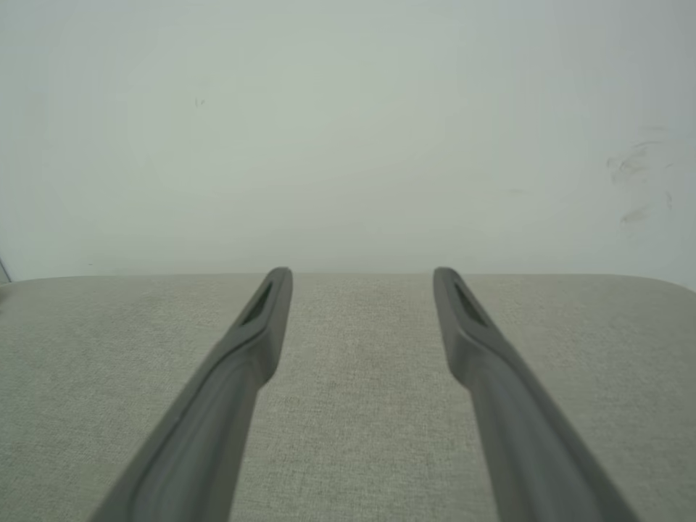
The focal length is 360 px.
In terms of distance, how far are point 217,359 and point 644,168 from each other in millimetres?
721

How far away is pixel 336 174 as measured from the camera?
641 mm

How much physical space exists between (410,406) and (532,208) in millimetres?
480

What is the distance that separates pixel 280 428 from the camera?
26.0cm

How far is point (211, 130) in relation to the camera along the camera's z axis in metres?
0.648

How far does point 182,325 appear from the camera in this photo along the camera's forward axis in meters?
0.396

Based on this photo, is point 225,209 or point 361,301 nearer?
point 361,301

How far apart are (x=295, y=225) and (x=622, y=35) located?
607 millimetres

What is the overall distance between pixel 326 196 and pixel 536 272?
41.7 centimetres

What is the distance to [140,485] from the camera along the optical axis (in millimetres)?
56

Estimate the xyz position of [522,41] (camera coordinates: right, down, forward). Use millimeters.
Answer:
(264, -333, 517)

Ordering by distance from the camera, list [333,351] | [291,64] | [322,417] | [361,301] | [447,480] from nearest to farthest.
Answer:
[447,480]
[322,417]
[333,351]
[361,301]
[291,64]

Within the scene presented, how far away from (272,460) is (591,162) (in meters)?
0.631

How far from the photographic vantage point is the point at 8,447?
0.867 feet

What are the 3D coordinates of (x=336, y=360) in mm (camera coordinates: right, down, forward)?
(-11, 90, 321)

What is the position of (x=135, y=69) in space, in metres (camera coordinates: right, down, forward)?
(-0.381, -0.343, 0.628)

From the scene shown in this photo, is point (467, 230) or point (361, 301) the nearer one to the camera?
point (361, 301)

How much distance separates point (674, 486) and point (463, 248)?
484 millimetres

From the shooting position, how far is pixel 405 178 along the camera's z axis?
624 millimetres

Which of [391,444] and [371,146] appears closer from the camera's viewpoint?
[391,444]

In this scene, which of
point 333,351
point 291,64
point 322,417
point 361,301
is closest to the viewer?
point 322,417

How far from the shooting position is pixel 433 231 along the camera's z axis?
653 mm

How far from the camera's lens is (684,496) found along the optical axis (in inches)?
7.58
